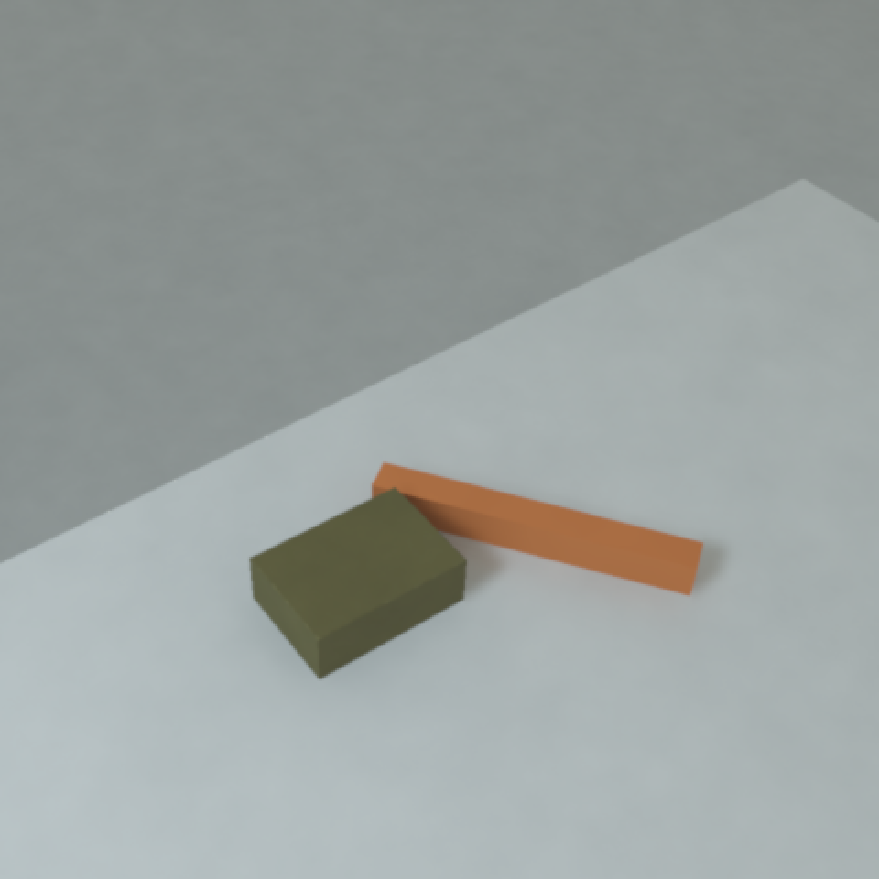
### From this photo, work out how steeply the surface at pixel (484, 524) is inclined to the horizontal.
89 degrees

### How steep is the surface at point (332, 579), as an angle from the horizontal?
0 degrees

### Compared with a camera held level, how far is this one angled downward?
43 degrees

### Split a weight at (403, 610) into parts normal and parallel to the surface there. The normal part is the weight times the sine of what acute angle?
0 degrees

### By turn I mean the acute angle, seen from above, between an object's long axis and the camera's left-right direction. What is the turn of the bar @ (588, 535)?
18 degrees

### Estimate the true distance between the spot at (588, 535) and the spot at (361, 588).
14.2 cm

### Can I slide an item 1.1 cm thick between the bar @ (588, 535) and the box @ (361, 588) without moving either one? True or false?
false

